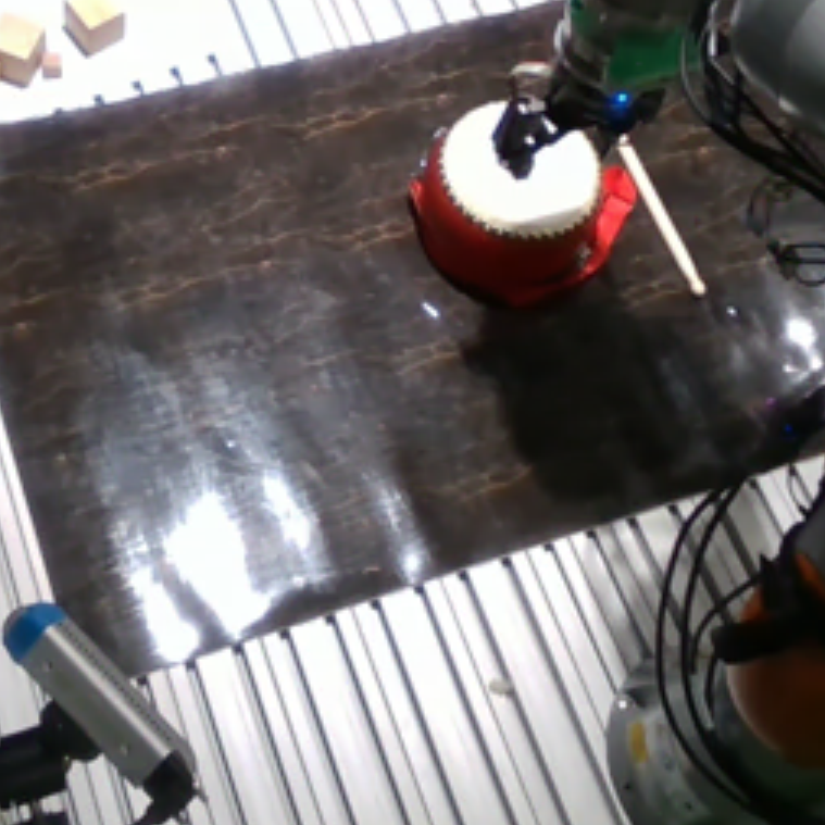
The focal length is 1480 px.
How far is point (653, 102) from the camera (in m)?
1.275
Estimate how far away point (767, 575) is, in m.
0.973
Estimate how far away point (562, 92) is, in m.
1.216
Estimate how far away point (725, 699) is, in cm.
99.2
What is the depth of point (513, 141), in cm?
125.2
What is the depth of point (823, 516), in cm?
93.8
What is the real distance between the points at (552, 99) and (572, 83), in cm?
3.9
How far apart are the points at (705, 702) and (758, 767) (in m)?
0.054
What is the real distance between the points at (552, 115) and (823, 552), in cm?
46.3
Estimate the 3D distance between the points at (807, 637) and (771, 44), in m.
0.370
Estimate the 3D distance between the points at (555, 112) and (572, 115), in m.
0.020
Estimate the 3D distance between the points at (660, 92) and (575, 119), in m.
0.080
